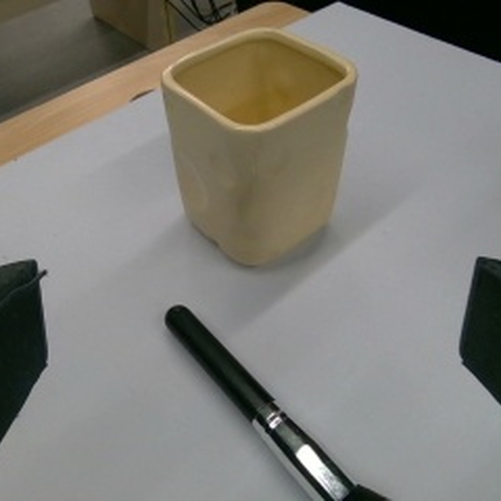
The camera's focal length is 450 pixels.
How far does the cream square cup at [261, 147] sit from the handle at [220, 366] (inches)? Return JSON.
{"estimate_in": 4.3}
